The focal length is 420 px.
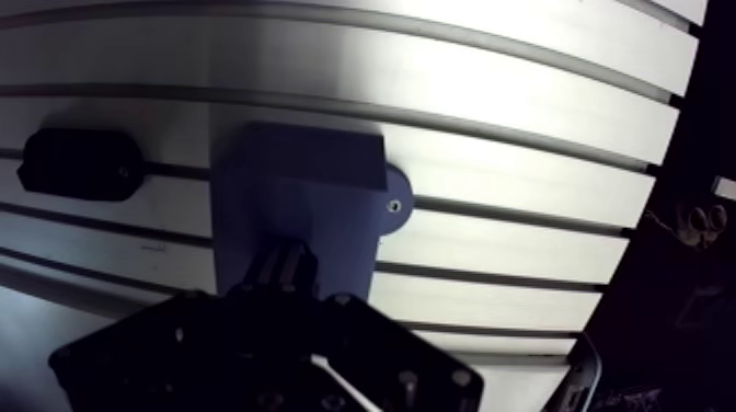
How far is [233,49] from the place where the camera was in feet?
0.674

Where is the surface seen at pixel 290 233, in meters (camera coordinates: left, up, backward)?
(0.031, -0.007, -0.179)

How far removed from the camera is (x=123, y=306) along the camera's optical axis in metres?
0.300

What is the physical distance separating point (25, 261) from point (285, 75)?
296 mm

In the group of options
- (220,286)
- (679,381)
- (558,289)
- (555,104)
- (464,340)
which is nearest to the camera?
(220,286)

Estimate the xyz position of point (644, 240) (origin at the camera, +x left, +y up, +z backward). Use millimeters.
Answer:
(-1121, -92, -1401)

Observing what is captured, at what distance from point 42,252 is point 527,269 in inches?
15.13

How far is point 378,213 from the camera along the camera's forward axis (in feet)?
0.571

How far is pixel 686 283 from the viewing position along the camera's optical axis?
151.8 centimetres

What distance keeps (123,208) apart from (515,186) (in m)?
0.257

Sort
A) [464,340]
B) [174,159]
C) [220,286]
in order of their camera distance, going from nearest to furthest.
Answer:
[220,286]
[174,159]
[464,340]

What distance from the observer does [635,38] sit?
19.2 cm

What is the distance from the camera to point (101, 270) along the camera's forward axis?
0.927 feet

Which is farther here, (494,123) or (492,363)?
(492,363)

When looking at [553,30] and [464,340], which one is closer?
[553,30]

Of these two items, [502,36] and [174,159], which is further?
[174,159]

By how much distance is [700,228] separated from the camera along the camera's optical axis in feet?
4.098

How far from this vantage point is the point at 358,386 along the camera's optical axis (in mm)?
123

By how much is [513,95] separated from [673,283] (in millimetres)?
1893

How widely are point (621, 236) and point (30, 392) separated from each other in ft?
2.169

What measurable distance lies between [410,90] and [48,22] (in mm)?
234

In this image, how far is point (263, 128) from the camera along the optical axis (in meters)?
0.219

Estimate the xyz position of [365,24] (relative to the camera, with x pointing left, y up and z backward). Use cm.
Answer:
(-0.1, 10.1, -20.4)
